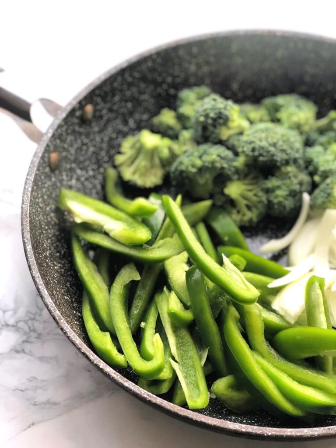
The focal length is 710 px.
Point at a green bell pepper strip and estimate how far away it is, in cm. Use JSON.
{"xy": [149, 278], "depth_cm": 45.9}
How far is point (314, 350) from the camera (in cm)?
42.1
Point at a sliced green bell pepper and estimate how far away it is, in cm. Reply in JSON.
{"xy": [126, 330], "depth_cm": 42.9}
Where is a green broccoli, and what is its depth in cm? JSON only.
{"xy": [268, 147], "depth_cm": 51.5}
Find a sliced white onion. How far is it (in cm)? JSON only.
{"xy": [292, 231], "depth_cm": 53.1}
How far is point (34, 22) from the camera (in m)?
0.596
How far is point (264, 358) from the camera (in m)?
0.424
